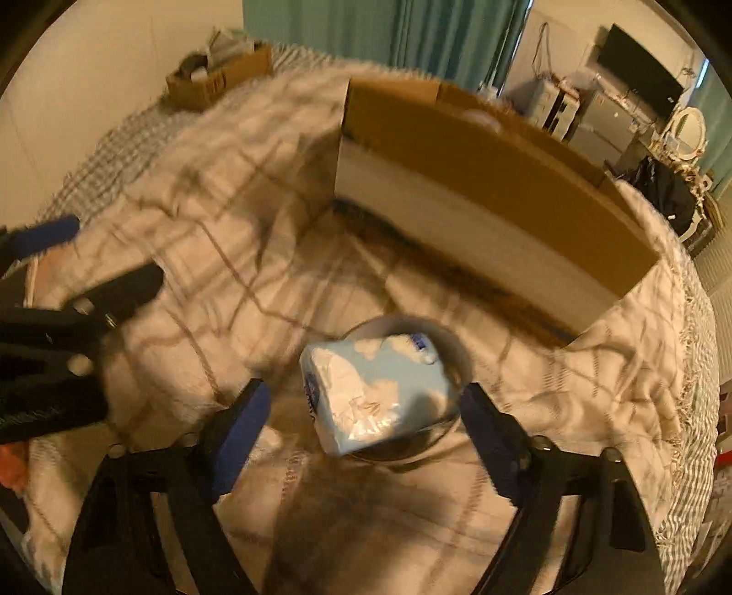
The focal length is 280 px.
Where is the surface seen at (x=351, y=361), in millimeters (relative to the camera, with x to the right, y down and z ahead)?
(-7, 24, 125)

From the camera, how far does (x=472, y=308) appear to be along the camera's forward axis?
0.610ft

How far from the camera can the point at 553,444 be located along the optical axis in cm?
6.8

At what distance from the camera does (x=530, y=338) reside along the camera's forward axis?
0.185 metres

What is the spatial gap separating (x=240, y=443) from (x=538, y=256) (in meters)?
0.170

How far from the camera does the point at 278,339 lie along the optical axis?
0.607 feet

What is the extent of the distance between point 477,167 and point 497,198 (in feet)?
0.066

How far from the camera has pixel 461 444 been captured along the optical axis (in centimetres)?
14.4

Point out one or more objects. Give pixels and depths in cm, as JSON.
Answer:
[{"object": "metal bowl", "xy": [450, 356], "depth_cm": 14.5}, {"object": "tissue pack", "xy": [380, 389], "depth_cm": 12.1}, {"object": "long cardboard box", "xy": [493, 183], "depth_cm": 12.6}]

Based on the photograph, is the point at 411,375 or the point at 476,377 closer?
the point at 411,375

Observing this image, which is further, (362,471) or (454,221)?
(454,221)

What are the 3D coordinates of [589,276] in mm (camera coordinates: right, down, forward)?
(132, -18, 127)

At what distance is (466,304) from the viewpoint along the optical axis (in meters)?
0.187

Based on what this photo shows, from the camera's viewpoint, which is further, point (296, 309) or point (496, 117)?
point (496, 117)

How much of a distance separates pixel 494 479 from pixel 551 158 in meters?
0.307

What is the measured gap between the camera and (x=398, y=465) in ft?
0.403

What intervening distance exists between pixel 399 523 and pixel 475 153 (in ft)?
0.582

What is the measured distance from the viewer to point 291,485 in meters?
0.106
